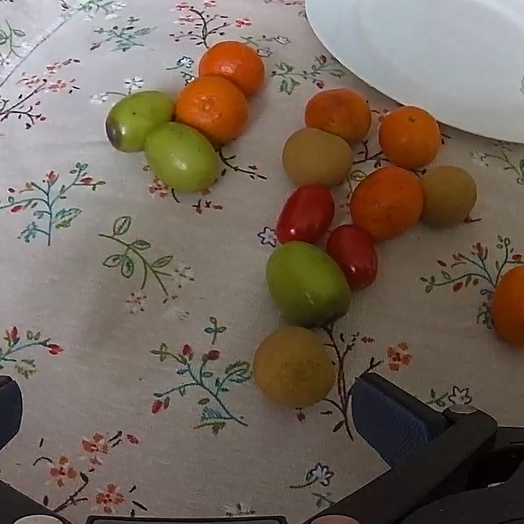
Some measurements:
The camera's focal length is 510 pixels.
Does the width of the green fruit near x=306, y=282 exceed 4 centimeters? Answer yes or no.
No
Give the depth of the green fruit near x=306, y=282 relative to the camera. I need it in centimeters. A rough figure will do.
18 centimeters
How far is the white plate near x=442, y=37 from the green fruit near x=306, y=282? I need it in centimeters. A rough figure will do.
22 centimeters
